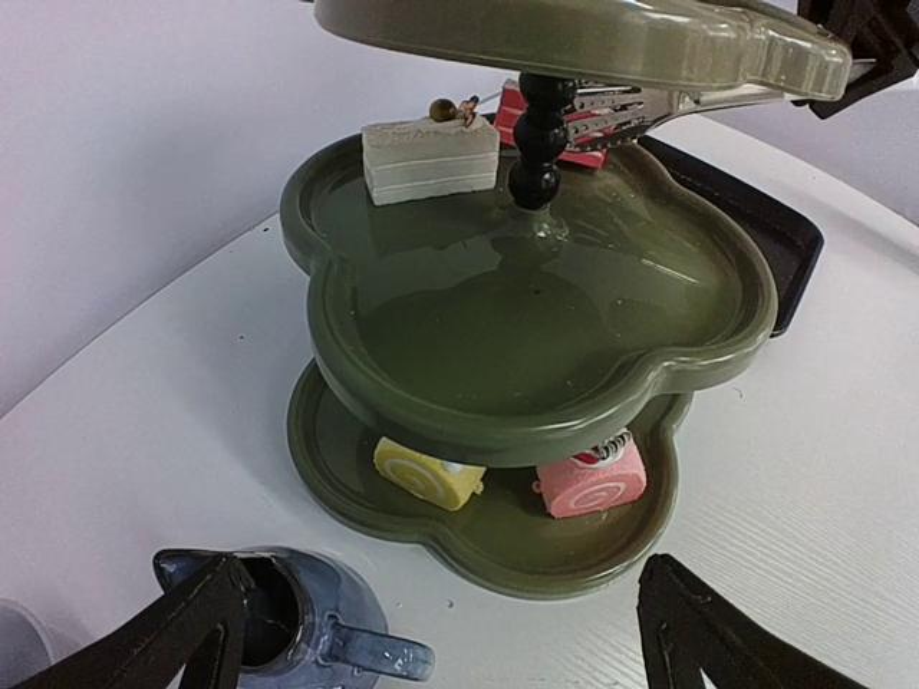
To place the white cake seen at (422, 158) at the pink layered cake seen at (598, 480), the robot would have to move it horizontally to the right in the image.
The pink layered cake seen at (598, 480) is the target; the vertical direction the white cake seen at (422, 158) needs to travel in the image is down.
